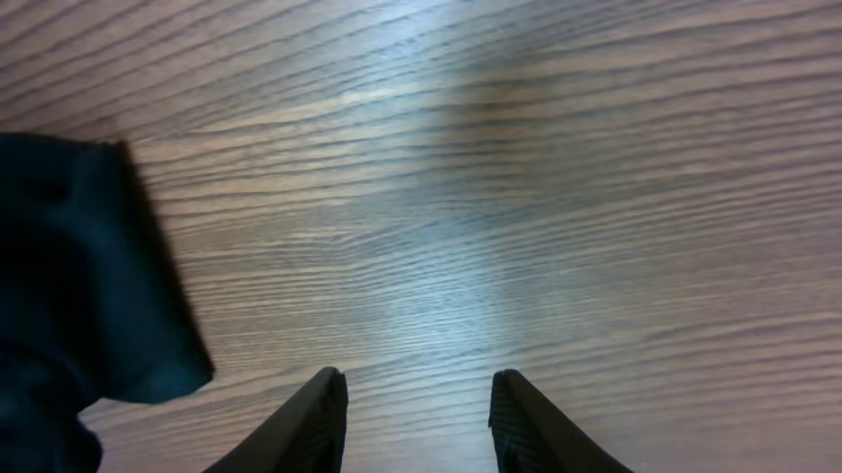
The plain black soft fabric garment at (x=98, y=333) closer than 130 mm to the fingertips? no
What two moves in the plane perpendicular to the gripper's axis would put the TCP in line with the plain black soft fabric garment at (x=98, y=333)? left by 197 mm, down by 92 mm
